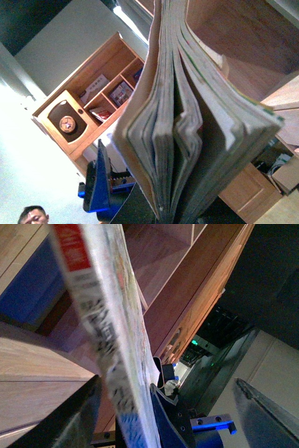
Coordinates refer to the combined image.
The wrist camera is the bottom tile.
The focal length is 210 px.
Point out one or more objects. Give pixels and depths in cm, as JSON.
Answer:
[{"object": "thin paperback", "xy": [106, 330], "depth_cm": 7.3}]

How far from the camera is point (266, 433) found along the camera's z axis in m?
0.077

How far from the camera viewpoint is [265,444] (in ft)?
0.257

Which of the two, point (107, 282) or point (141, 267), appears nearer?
point (107, 282)

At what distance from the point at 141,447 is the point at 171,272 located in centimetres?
84.6

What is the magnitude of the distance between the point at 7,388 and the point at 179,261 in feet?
2.437

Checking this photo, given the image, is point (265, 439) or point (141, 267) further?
point (141, 267)

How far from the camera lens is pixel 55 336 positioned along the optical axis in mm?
909

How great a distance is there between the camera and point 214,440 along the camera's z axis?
227 millimetres

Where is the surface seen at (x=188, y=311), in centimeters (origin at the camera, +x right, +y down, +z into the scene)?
(17.8, -11.1, 97.9)

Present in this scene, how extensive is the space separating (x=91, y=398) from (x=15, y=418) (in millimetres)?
529

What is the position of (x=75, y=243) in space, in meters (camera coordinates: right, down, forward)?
(-0.022, -0.028, 0.064)

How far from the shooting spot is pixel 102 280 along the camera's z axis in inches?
2.70

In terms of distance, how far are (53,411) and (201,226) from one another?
1.009 meters

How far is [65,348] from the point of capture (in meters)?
0.888

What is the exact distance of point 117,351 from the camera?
76 mm

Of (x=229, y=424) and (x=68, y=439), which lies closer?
(x=68, y=439)

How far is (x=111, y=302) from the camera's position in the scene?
2.87 inches
